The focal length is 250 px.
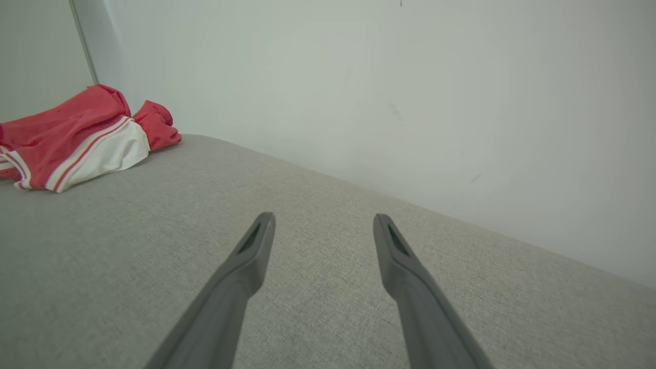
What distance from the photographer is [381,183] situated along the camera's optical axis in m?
0.510

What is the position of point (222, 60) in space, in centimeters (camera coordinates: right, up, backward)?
(-25.3, 30.1, -62.2)

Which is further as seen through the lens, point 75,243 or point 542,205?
point 542,205

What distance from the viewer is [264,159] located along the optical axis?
1.273 feet

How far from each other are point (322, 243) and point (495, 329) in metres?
0.139

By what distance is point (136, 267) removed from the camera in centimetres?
19.0

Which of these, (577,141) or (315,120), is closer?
(577,141)

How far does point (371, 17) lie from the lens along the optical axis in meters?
0.396

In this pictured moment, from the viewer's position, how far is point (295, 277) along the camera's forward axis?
0.190m

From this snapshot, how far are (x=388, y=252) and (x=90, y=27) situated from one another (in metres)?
1.294

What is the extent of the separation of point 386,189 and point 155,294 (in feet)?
1.368

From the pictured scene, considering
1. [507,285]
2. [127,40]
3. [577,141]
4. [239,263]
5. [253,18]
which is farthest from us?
[127,40]

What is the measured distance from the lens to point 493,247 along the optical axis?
247 mm

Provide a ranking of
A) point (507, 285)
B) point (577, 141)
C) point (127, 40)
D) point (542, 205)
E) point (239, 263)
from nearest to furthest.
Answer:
1. point (239, 263)
2. point (507, 285)
3. point (577, 141)
4. point (542, 205)
5. point (127, 40)

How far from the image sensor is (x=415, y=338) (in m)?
0.066

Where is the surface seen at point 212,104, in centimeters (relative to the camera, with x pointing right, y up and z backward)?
(-31.8, 21.9, -71.2)

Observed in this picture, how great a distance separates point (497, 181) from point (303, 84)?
0.393m

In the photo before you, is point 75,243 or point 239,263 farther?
point 75,243

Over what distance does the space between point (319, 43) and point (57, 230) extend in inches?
17.75

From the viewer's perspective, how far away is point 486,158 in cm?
38.9

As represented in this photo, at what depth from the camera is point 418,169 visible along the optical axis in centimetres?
45.4

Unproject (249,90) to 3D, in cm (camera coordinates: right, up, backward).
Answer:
(-18.3, 22.1, -61.2)

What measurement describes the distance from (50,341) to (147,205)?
13.9 cm
